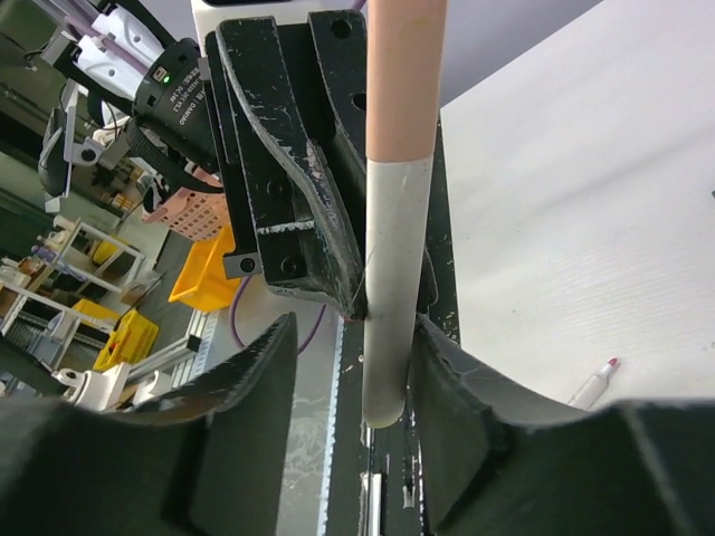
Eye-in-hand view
The distance of the barrel located at (391,290) from the cap located at (403,78) is about 0.04 m.
The distance between the lens and pixel (206,237) is 0.96 m.
Along the camera's viewing axis, the cap located at (403,78) is 0.07 m out.
From where the picture was taken, the barrel located at (391,290) is about 0.10 m away.
